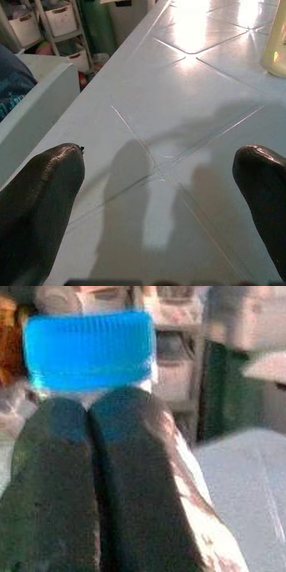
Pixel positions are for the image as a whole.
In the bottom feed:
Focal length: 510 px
What is the depth value of the surface at (45, 350)?
=> 9.7 centimetres.
Guess how far the surface at (21, 440) is from the lens.
=> 7.4 centimetres.
Can you tell how much farther the camera is from the surface at (91, 361) than from the surface at (86, 495)?
=> 3.4 centimetres.
Can you tell how far the surface at (111, 486) is from the camera?
=> 6.6 centimetres.
What's the range from the camera to the surface at (121, 403)?
=> 8.2 centimetres.
Can you estimate how far the surface at (45, 350) is from the surface at (119, 327)?
=> 1.5 centimetres.
Are the camera and the surface at (119, 327) less than 20 centimetres apart? Write 1 for yes and 0 for no.
=> 1
